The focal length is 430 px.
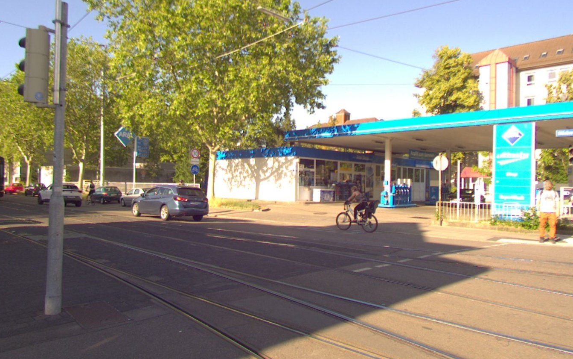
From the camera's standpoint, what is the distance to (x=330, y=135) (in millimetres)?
27918

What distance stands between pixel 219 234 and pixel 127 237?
2.77 m

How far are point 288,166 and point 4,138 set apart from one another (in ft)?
136

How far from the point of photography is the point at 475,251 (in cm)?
1066

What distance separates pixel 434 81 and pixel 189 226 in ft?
170

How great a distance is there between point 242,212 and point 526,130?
15.0 metres

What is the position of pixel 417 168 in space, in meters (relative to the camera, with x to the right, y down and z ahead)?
(13.01, -1.07, 43.72)

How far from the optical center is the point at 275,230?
48.4 feet

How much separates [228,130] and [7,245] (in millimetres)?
17477

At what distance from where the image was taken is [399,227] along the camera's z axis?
17.3m

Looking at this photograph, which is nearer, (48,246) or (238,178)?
(48,246)

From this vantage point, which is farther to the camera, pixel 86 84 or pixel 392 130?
pixel 86 84

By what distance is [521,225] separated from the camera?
15826mm

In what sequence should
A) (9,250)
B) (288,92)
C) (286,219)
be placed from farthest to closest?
(288,92) → (286,219) → (9,250)

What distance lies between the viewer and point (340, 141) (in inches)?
1213

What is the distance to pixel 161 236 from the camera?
11976 millimetres

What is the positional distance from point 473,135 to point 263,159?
47.1 ft

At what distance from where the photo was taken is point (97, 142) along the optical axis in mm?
45190

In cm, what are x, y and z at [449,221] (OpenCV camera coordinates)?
(647, 161, 1756)

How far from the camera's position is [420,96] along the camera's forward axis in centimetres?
6053

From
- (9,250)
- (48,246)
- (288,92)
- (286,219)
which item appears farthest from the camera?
(288,92)

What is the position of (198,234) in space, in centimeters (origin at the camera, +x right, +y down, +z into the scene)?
(-267, 161, 1277)

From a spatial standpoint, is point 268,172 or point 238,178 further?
point 238,178
